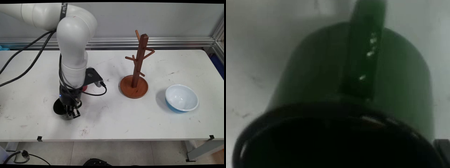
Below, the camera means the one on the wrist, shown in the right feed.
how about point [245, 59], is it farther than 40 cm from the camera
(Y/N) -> N
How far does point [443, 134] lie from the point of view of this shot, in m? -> 0.263 m
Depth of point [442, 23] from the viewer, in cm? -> 22.7 cm
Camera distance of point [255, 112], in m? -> 0.273 m
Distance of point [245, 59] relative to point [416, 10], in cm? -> 10.1 cm
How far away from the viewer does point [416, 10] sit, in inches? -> 8.9 in
